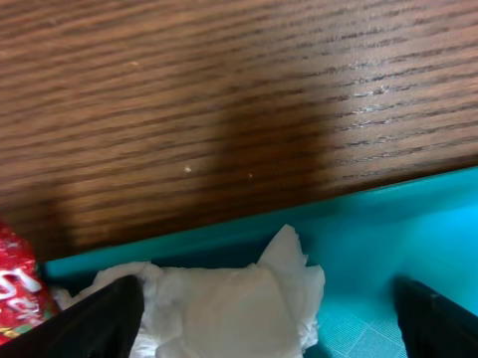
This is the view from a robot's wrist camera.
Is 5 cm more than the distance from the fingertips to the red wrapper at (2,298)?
no

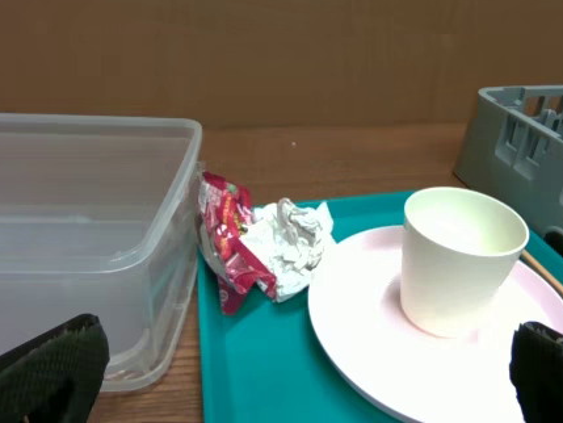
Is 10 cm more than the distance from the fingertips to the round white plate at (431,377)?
no

